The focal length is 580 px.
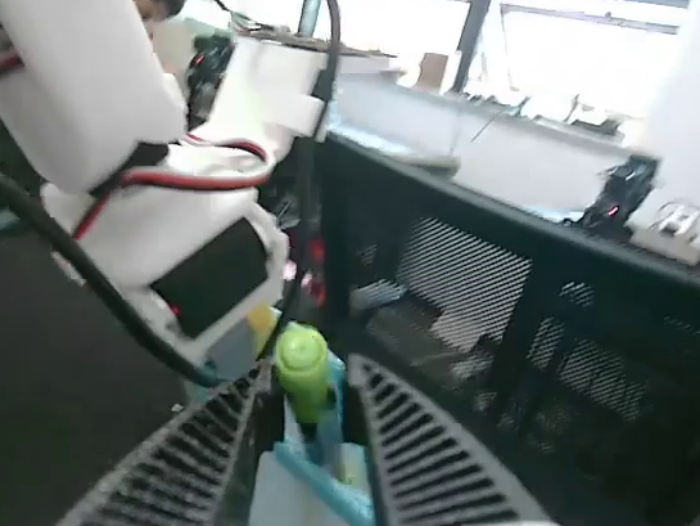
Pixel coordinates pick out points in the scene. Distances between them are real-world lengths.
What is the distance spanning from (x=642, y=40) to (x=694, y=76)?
0.290 meters

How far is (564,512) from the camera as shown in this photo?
16.31 inches

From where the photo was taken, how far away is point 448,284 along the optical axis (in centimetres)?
57.7

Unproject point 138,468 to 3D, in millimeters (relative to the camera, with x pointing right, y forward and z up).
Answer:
(-33, 88, -32)

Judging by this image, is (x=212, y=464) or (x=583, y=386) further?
(x=583, y=386)

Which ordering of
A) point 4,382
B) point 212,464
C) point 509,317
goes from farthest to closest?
1. point 509,317
2. point 4,382
3. point 212,464

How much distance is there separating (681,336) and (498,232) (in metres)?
0.165

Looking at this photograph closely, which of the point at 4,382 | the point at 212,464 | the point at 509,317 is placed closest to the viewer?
the point at 212,464

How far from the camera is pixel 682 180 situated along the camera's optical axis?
2.619 metres

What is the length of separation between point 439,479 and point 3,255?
57.7cm

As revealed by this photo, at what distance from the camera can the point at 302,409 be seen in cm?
12.7

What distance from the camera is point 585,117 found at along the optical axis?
287.7 cm

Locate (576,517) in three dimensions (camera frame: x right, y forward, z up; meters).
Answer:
(0.158, 0.411, -0.178)

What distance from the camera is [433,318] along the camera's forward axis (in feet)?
1.958

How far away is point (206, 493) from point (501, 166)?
3189mm

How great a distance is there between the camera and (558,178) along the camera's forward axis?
9.705 ft

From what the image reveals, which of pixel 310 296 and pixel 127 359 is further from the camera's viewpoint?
pixel 310 296

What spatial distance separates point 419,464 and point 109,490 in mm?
47

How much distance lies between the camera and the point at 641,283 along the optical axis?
474 mm

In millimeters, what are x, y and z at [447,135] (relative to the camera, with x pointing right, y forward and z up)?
(542, 3274, 707)

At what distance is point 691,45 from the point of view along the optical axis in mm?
2550

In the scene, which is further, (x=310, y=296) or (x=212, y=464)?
(x=310, y=296)

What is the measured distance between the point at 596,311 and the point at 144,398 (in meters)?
0.374
